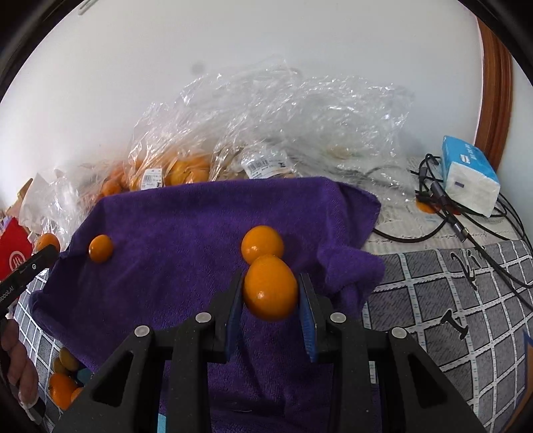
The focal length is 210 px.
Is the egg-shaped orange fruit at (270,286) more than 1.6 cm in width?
Yes.
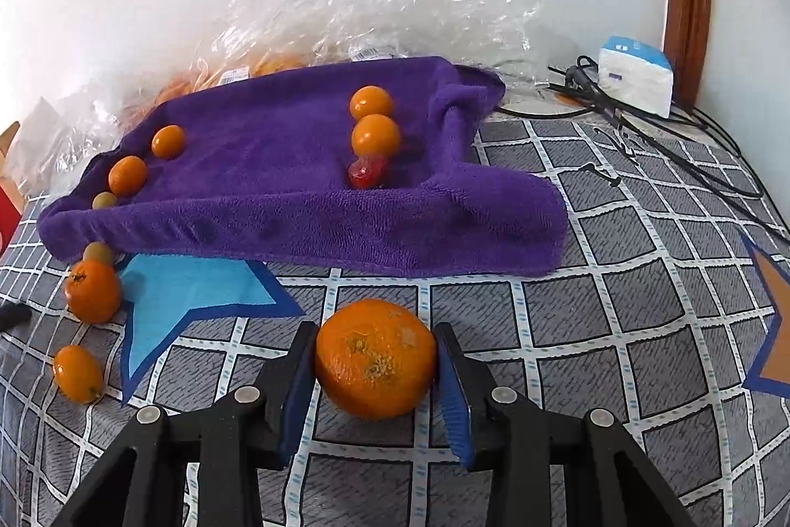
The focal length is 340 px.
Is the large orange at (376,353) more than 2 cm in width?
Yes.
